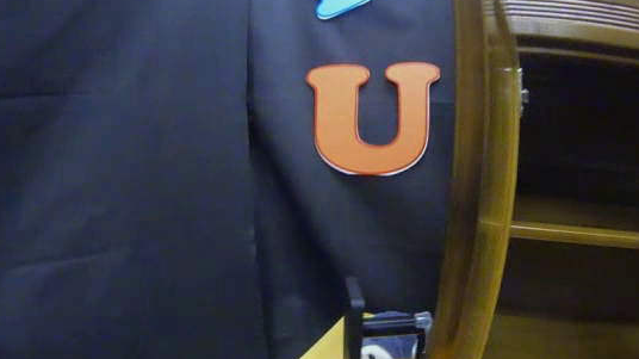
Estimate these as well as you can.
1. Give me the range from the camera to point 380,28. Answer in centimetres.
roughly 85.5 centimetres
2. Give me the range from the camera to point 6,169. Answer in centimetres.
roughly 49.3 centimetres
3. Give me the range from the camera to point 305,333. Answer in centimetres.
roughly 105.2 centimetres
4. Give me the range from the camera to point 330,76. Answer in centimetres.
roughly 91.0 centimetres
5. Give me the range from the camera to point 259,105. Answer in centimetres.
roughly 95.2 centimetres
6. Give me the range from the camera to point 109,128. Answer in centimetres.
roughly 64.5 centimetres
